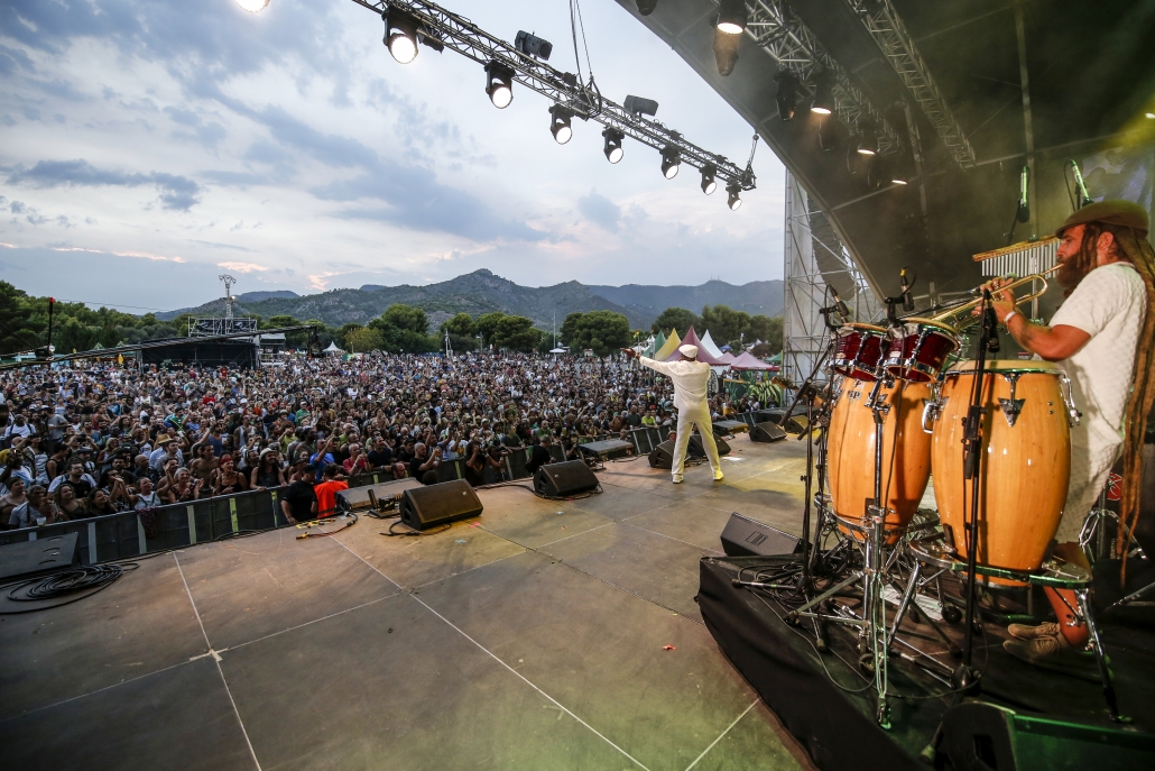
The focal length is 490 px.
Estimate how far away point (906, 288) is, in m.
2.531
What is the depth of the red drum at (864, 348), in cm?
259.4
